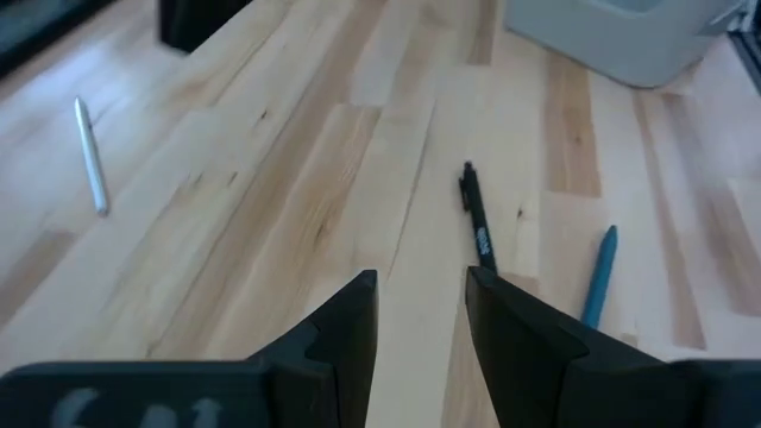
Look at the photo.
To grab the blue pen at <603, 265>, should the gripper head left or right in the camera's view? right
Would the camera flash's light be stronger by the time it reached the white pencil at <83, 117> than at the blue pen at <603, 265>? no
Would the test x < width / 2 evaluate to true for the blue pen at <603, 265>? no
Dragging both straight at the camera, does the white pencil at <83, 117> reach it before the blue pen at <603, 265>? no
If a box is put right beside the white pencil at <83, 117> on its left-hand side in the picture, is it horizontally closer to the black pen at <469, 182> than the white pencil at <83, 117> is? no
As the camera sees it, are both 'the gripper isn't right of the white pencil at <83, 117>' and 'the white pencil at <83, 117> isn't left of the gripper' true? no
